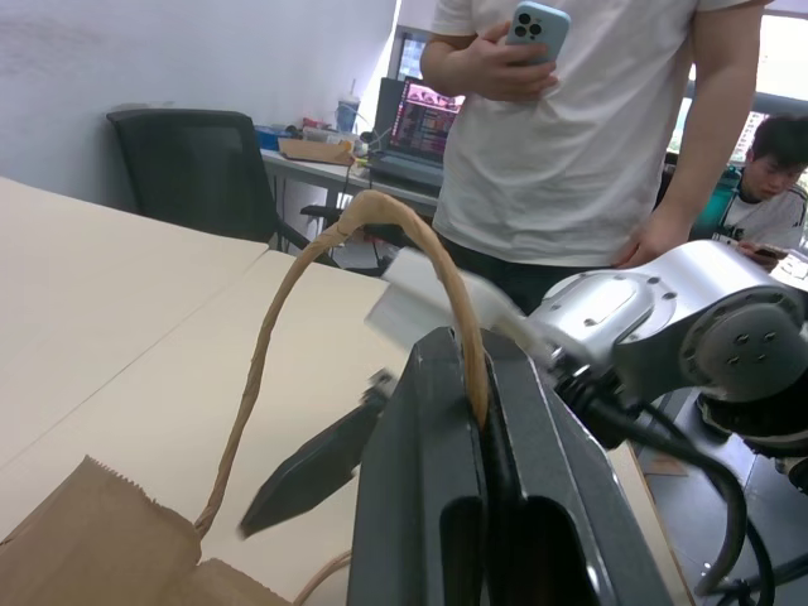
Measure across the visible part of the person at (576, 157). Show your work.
Actual span ≈ 45.8 cm
Opposite edges: (445, 157), (729, 157)
Span in the image = 729 - 445 = 284 px
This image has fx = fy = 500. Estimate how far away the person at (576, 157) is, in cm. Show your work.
Depth = focal length · actual span / span in the image = 500 · 45.8 / 284 = 80.6 cm
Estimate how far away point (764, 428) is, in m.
0.255
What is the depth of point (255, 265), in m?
0.702
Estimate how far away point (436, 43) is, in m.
0.850
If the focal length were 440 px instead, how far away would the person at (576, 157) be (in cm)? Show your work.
Depth = focal length · actual span / span in the image = 440 · 45.8 / 284 = 71.0 cm
